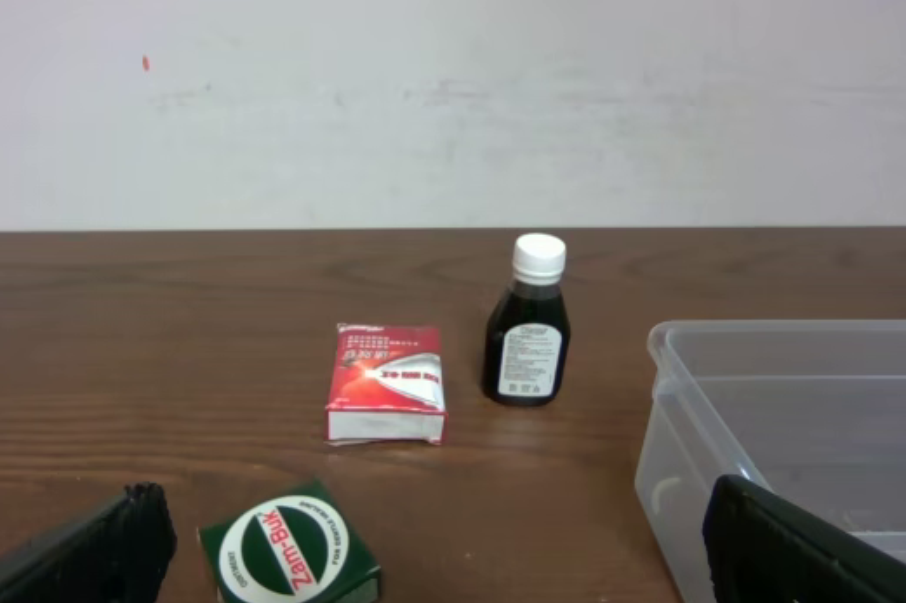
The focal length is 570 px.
Determine the left-right offset of the container seen at 816,405 from the fingertips.
A. right: 21 centimetres
B. left: 21 centimetres
A
So is the green box seen at 291,560 left of the fingers, or right of them?
A. left
B. right
A
how far left-right is the white cap seen at 538,247 relative to the hand
A. right: 7 centimetres
B. left: 7 centimetres
A
What's the horizontal offset of the small dark bottle seen at 527,325 from the tool tip in this view?
A. left: 6 centimetres
B. right: 6 centimetres
B
Along the gripper's own up/down axis, how far is the green box seen at 291,560 from the gripper's pointing line?
A. down: 13 centimetres
B. up: 13 centimetres
A
